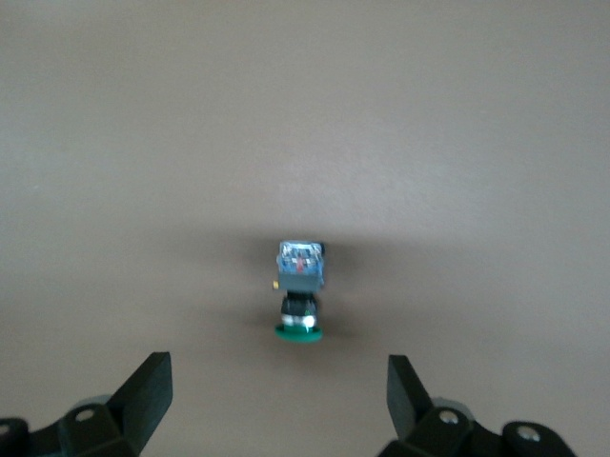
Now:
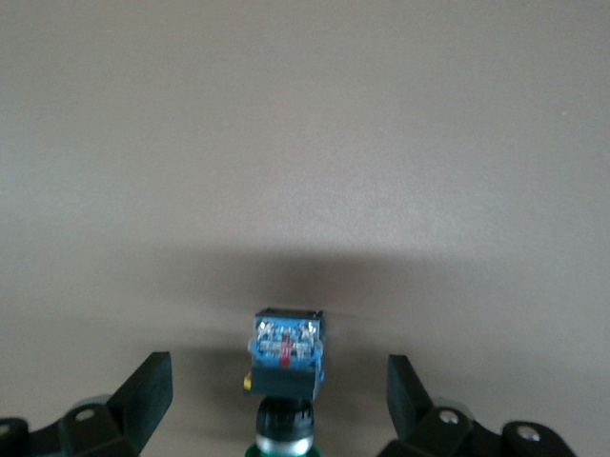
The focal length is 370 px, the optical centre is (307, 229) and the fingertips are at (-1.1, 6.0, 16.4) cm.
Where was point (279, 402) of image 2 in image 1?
[296, 294]
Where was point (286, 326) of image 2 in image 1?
[300, 248]
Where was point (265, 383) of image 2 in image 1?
[287, 283]
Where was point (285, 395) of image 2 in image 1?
[299, 289]
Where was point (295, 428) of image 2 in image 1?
[306, 309]
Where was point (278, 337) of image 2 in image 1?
[295, 255]
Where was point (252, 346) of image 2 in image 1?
[279, 260]
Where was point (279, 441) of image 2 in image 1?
[296, 316]
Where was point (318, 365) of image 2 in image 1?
[320, 272]
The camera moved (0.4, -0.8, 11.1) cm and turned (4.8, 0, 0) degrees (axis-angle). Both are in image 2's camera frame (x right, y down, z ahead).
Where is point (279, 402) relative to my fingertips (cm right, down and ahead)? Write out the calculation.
Match in image 1: (296, 294)
Lens distortion: small
Corrected for the turn = (296, 294) rotated by (-4.8, 0, 0) degrees = (296, 327)
Disparity in y = 327 − 402 = -75 px
Pixels from centre = 327 − 229 = 98 px
Depth = (focal length × move down − pixels from centre × move ahead) / disparity = (370 × (-0.8) − 98 × 11.1) / (-75) = (-296 − 1087.8) / (-75) = -1383.8 / (-75) = 18.5 cm
Right of the camera = (x − centre x) × depth / focal length = (279 − 307) × 18.5 / 370 = -1.4 cm
Down from the camera = (y − centre y) × depth / focal length = (402 − 229) × 18.5 / 370 = 8.7 cm
From the fingertips = (right, down, depth) − fingertips = (-1.4, 8.7, 18.5) − (-1.1, 6.0, 16.4) = (-0.3, 2.7, 2.1) cm
If I closed now, would that point be between the fingertips? no
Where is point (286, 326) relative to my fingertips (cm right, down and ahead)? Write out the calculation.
Match in image 1: (300, 248)
Lens distortion: small
Corrected for the turn = (300, 248) rotated by (-4.8, 0, 0) degrees = (300, 279)
Disparity in y = 279 − 326 = -47 px
Pixels from centre = 279 − 229 = 50 px
Depth = (focal length × move down − pixels from centre × move ahead) / disparity = (370 × (-0.8) − 50 × 11.1) / (-47) = (-296 − 555) / (-47) = -851 / (-47) = 18.1 cm
Right of the camera = (x − centre x) × depth / focal length = (286 − 307) × 18.1 / 370 = -1.0 cm
Down from the camera = (y − centre y) × depth / focal length = (326 − 229) × 18.1 / 370 = 4.7 cm
From the fingertips = (right, down, depth) − fingertips = (-1.0, 4.7, 18.1) − (-1.1, 6.0, 16.4) = (0.1, -1.3, 1.7) cm
If I closed now, would that point be between the fingertips? no
